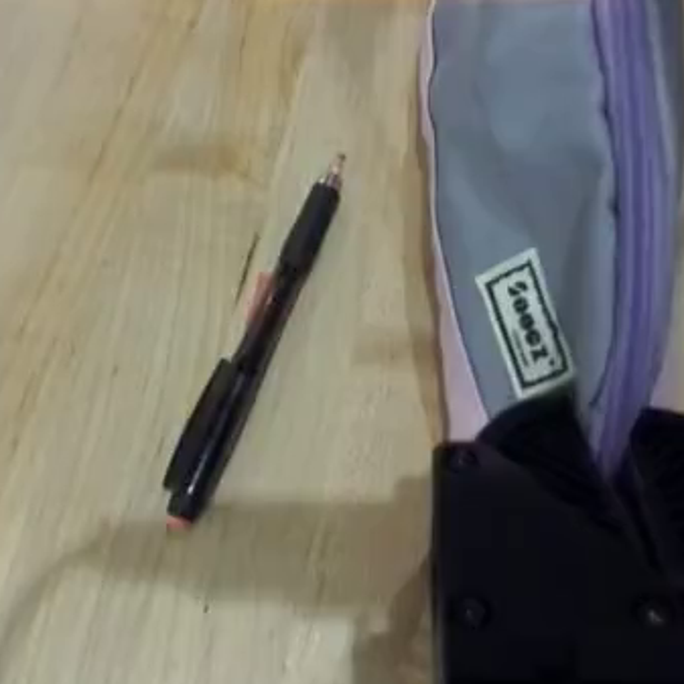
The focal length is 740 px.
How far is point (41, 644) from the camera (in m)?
0.224
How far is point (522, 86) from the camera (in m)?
0.201
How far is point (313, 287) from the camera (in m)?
0.267
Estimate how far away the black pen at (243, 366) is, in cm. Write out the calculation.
Physical size: about 14.5 cm
Edge pixels: (173, 515), (342, 158)
Size in the image = sqrt((342 - 173)^2 + (515 - 158)^2) = 395 px
Depth = focal length * physical size / size in the image = 740 * 14.5 / 395 = 27.2 cm
